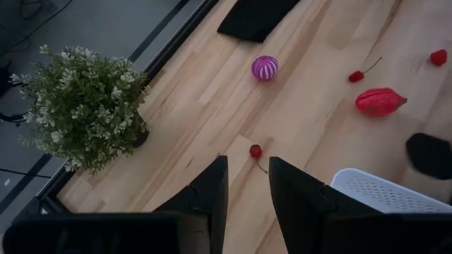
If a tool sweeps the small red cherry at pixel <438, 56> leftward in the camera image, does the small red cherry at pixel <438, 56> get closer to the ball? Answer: yes
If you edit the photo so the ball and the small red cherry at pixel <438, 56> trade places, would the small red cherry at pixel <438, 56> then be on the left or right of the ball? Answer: left
